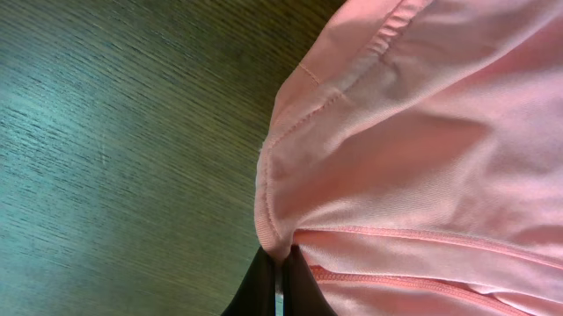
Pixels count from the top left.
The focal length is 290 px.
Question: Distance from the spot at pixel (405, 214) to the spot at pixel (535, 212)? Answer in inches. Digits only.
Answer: 2.7

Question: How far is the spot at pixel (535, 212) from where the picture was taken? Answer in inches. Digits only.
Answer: 5.5

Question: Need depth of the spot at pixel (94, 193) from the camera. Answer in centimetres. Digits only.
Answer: 14.3

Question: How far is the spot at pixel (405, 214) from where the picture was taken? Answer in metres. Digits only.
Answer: 0.130

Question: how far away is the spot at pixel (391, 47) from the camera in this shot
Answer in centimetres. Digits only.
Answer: 10.2

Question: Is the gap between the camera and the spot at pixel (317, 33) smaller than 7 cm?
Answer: No

